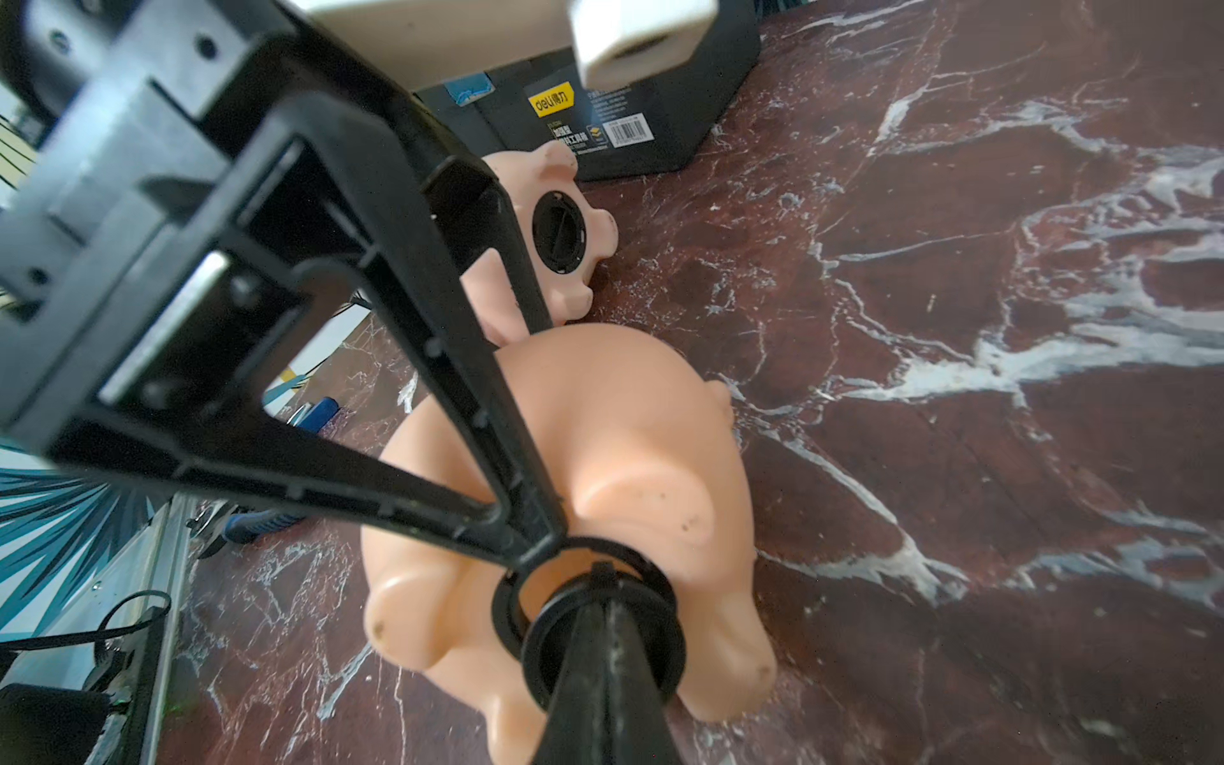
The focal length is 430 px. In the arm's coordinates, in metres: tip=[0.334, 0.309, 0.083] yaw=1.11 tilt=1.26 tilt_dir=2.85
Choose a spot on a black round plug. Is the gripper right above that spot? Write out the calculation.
Black round plug: at (549, 647)
Spot straight below the gripper: (707, 685)
Error right in the picture ≈ -0.009 m
Error up in the picture ≈ -0.005 m, after correcting for the viewing angle (in raw pixels, the point is above the landing spot)
Picture right, in the arm's axes = (cos(yaw), sin(yaw)) = (cos(1.11), sin(1.11)) = (0.445, 0.896)
Picture up, in the arm's axes = (-sin(yaw), cos(yaw)) = (-0.896, 0.445)
Move = error right × picture right + error up × picture up = -0.009 × (0.445, 0.896) + (-0.005) × (-0.896, 0.445) = (0.000, -0.010) m
New position = tip + move = (0.334, 0.309) + (0.000, -0.010) = (0.334, 0.299) m
Length of the move = √(0.000² + (-0.010)²) = 0.010 m
Lined up (within 0.02 m)? 0.010 < 0.02, so yes
